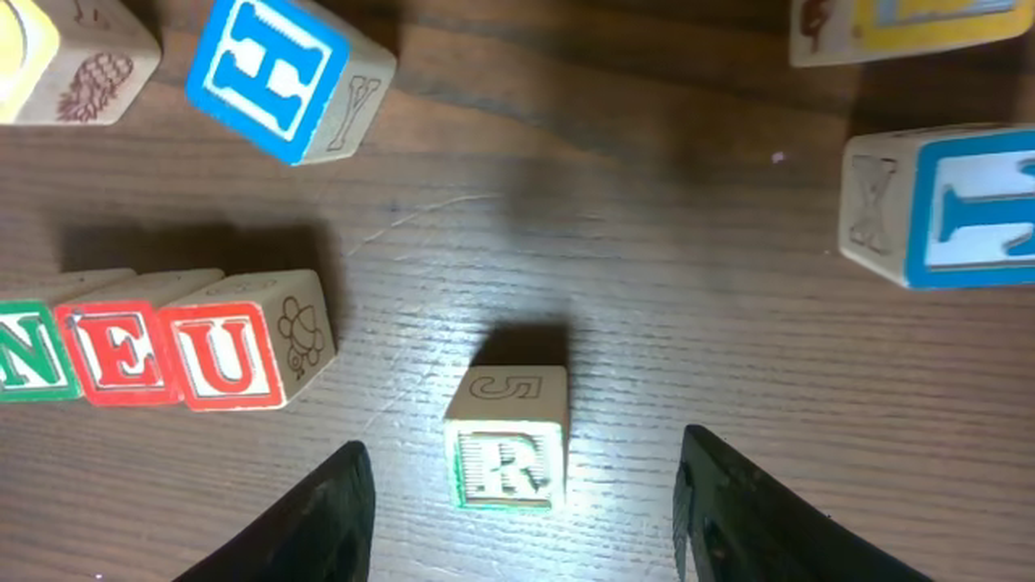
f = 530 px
[request] Teleop here, how wide is the green-faced cube at 508,406 so I can set the jaws?
[A] 12 mm
[B] 19 mm
[C] 30 mm
[reply] C
[request] So how far away from us is the green-faced cube at 508,406 in this picture?
[A] 372 mm
[B] 225 mm
[C] 615 mm
[D] 136 mm
[reply] D
[request] I'm wondering how far the yellow block at 899,25 is from the blue-framed block at 303,47.
[A] 217 mm
[B] 61 mm
[C] 115 mm
[reply] C
